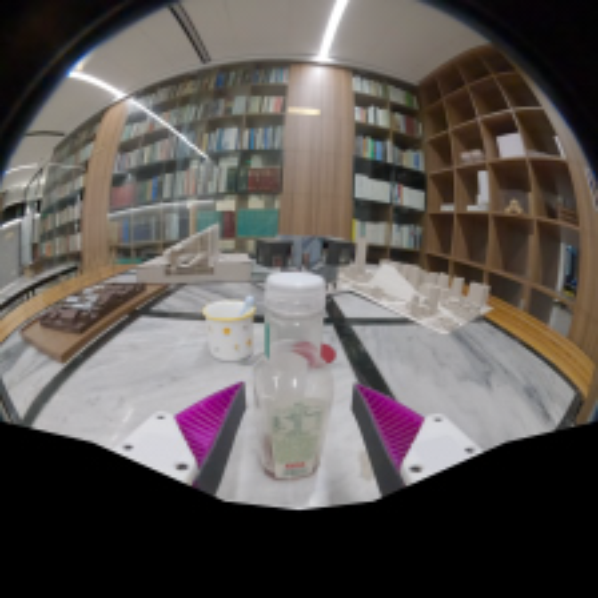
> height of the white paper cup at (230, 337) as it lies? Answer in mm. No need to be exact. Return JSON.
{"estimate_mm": 92}
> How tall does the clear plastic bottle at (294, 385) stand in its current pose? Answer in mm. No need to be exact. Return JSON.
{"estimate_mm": 158}
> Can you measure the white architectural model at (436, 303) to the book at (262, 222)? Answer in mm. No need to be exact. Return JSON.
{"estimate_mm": 1993}
